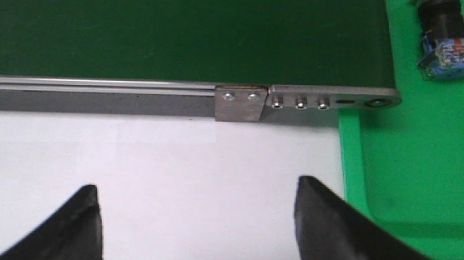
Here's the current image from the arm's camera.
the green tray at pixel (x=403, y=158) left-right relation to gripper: Right
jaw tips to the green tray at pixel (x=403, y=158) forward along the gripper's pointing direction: 174 millimeters
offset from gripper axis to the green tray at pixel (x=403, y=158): Right 150 millimeters, then down 77 millimeters
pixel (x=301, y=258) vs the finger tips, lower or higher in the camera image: Lower
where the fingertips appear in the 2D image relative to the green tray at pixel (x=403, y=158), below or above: Below
